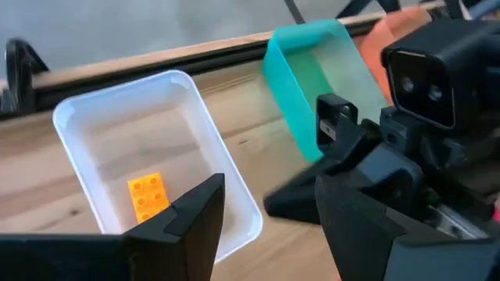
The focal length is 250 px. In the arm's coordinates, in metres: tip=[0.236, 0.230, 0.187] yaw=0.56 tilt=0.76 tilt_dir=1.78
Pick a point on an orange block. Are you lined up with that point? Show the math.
Orange block: at (148, 194)
Where the gripper would land if it went straight down: (205, 217)
Error right in the image ~ -0.063 m
Error up in the image ~ 0.020 m
Image right, in the arm's axes = (cos(yaw), sin(yaw)) = (cos(0.56), sin(0.56)) = (0.847, 0.531)
Image up, in the arm's axes = (-sin(yaw), cos(yaw)) = (-0.531, 0.847)
Move = error right * image right + error up * image up = -0.063 * (0.847, 0.531) + 0.020 * (-0.531, 0.847) = (-0.064, -0.017) m
Target = tip + move = (0.236, 0.230) + (-0.064, -0.017) = (0.172, 0.213) m
Distance to move = sqrt((-0.064)**2 + (-0.017)**2) = 0.066 m
Lined up (within 0.02 m)? 0.066 >= 0.02, so no
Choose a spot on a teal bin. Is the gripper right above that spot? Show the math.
Teal bin: at (313, 66)
Where the gripper would land if it went straight down: (205, 217)
Error right in the image ~ 0.159 m
Error up in the image ~ 0.239 m
Image right, in the arm's axes = (cos(yaw), sin(yaw)) = (cos(0.56), sin(0.56)) = (0.847, 0.531)
Image up, in the arm's axes = (-sin(yaw), cos(yaw)) = (-0.531, 0.847)
Move = error right * image right + error up * image up = 0.159 * (0.847, 0.531) + 0.239 * (-0.531, 0.847) = (0.008, 0.287) m
Target = tip + move = (0.236, 0.230) + (0.008, 0.287) = (0.244, 0.517) m
Distance to move = sqrt(0.008**2 + 0.287**2) = 0.287 m
Lined up (within 0.02 m)? 0.287 >= 0.02, so no
